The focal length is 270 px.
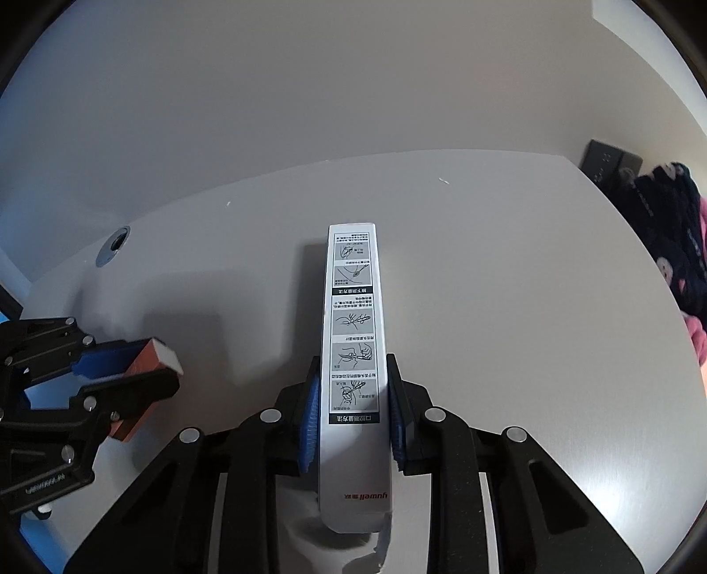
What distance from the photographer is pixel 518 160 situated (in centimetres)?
22.9

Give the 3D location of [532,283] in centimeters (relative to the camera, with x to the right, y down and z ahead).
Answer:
(11.5, -0.9, 14.8)

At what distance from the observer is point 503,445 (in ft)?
0.21

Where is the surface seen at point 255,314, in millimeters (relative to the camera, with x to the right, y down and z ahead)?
(-59, 10, 157)

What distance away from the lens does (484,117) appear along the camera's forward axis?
20.9 centimetres

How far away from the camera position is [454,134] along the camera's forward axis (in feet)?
0.75

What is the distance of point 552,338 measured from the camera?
4.99 inches

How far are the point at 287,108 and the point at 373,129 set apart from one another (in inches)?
3.27

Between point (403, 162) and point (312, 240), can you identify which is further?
point (403, 162)

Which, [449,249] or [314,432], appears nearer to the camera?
[314,432]

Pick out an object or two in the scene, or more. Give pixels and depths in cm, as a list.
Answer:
- long white printed carton (354, 336): 11.1 cm

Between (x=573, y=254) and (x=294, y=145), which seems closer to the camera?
(x=573, y=254)

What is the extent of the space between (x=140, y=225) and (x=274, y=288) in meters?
0.23

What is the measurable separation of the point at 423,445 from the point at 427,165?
0.23m

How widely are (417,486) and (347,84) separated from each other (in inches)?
11.11

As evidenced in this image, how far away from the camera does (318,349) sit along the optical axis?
0.461ft

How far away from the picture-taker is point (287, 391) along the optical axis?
0.317ft

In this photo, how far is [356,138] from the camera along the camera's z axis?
0.23 meters
